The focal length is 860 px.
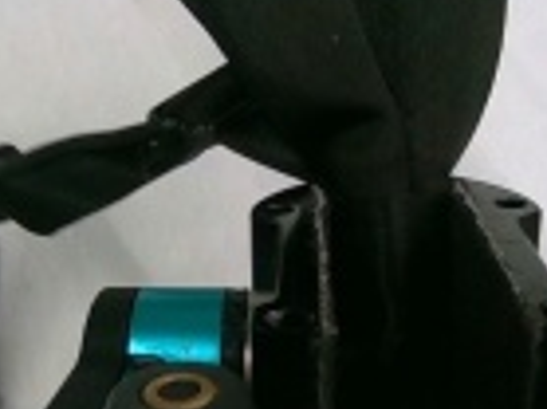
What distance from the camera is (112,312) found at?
8.8 centimetres

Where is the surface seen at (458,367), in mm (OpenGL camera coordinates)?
(21, -19, -96)

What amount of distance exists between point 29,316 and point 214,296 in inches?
4.21

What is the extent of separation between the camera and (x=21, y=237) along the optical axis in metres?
0.191

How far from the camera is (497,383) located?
0.084 m

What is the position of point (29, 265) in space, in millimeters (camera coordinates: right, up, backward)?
(-53, -13, -189)

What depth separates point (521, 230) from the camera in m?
0.096

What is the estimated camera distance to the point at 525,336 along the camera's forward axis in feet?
0.252

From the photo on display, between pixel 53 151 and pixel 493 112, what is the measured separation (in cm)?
11.1

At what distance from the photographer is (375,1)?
98mm

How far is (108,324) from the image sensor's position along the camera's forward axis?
0.087 m

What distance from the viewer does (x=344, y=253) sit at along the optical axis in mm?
98

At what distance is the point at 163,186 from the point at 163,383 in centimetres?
13.1

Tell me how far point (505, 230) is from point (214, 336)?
33 mm

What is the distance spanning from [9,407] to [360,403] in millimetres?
106

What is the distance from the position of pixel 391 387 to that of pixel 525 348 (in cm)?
2.3

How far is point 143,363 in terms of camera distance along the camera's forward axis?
0.277ft

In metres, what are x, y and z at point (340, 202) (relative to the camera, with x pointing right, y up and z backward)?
(0.008, 0.000, -0.098)
